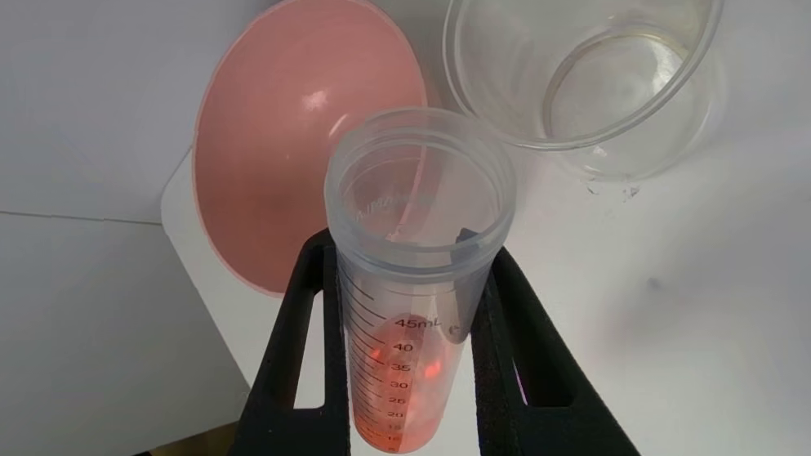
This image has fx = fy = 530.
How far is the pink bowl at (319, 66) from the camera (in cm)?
27.5
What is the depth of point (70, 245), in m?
0.41
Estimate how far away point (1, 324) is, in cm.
42.2
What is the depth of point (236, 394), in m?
0.82
